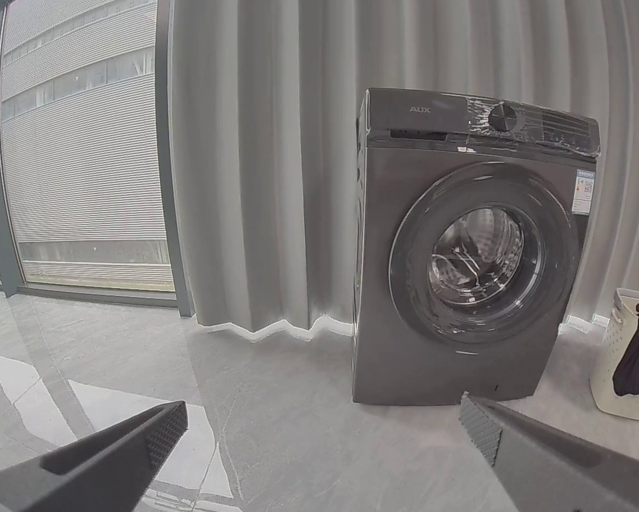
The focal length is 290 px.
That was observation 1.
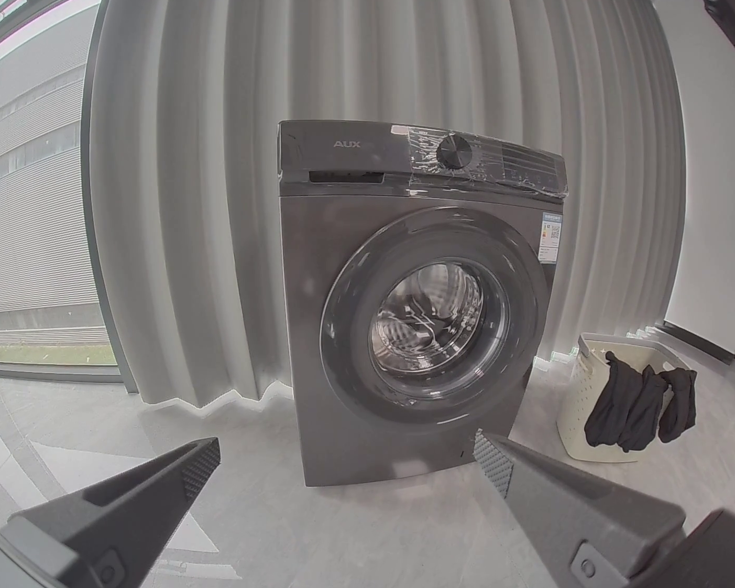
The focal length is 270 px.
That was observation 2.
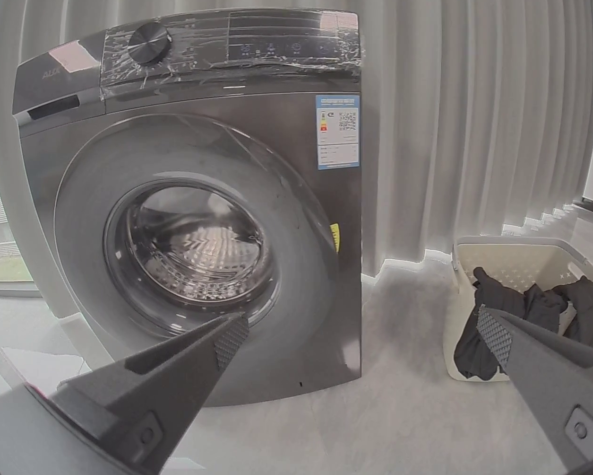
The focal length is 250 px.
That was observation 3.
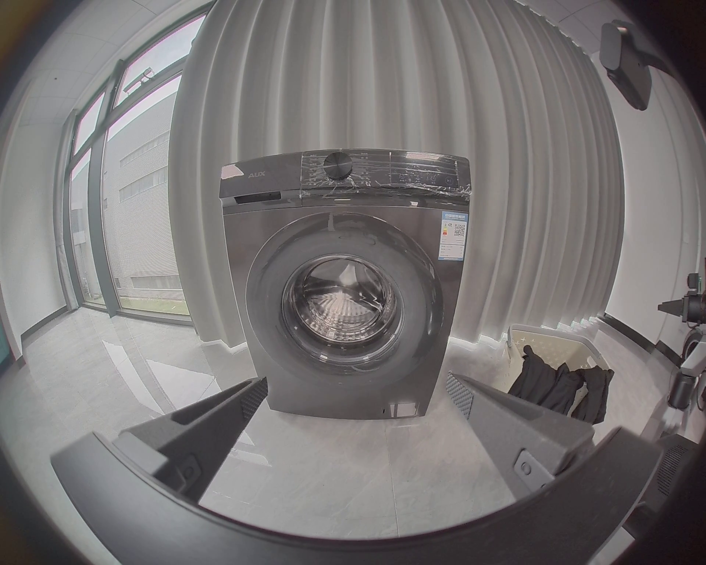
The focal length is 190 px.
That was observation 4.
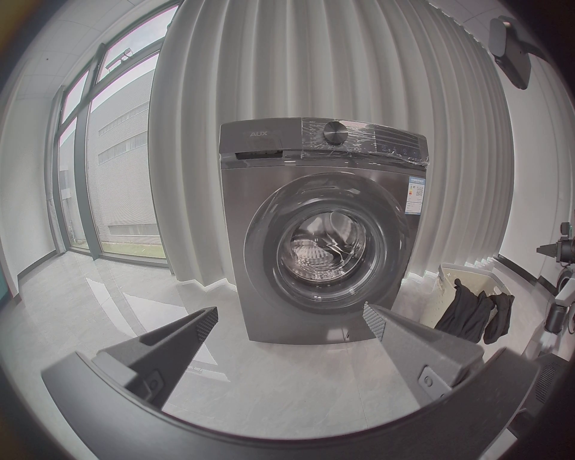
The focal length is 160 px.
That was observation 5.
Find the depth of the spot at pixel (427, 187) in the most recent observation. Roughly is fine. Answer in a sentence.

The spot at pixel (427, 187) in the most recent observation is at a depth of 74cm.

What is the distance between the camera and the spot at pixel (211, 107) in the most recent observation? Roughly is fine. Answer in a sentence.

The estimated depth of the spot at pixel (211, 107) in the most recent observation from the camera is 63cm.

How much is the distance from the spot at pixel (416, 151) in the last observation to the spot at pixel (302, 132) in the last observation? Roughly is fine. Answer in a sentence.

The segment joining the spot at pixel (416, 151) in the last observation and the spot at pixel (302, 132) in the last observation has a length of 32cm.

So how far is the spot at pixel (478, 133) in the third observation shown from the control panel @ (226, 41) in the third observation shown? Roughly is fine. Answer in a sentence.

The distance from the spot at pixel (478, 133) in the third observation shown to the control panel @ (226, 41) in the third observation shown is 108cm.

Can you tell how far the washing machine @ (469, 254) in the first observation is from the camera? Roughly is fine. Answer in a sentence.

Seen from the camera, the washing machine @ (469, 254) in the first observation lies at a depth of 73cm.

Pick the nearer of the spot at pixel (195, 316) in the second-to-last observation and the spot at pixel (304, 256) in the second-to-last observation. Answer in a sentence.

Depth-wise, of the spot at pixel (195, 316) in the second-to-last observation and the spot at pixel (304, 256) in the second-to-last observation, the nearer is the spot at pixel (304, 256) in the second-to-last observation.

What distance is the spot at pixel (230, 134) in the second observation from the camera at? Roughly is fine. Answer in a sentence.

Relative to the camera, the spot at pixel (230, 134) in the second observation sits at a depth of 67cm.

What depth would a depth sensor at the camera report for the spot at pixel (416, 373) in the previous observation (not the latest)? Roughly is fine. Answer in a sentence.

From the lens, the spot at pixel (416, 373) in the previous observation (not the latest) is about 52cm away.

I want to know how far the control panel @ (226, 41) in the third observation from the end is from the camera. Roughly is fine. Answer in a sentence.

Seen from the camera, the control panel @ (226, 41) in the third observation from the end lies at a depth of 26cm.

